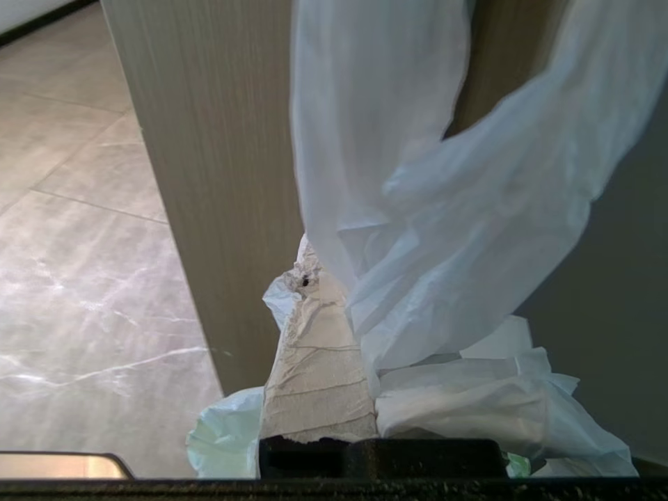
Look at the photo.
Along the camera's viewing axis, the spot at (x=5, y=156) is 50.0in out.
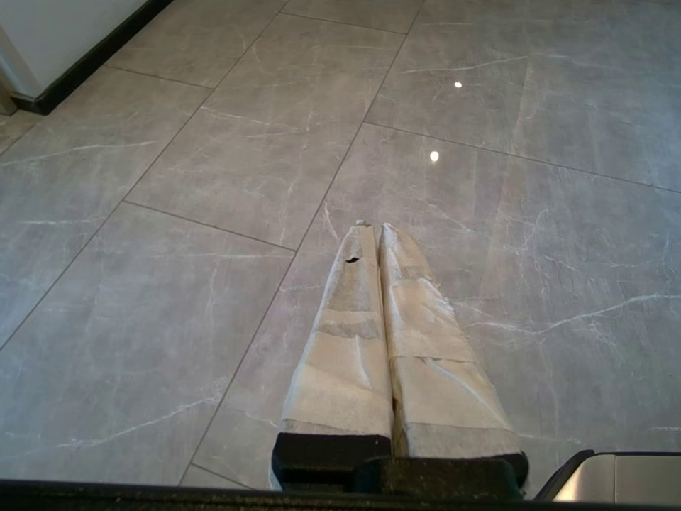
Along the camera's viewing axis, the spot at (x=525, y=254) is 35.9in out.
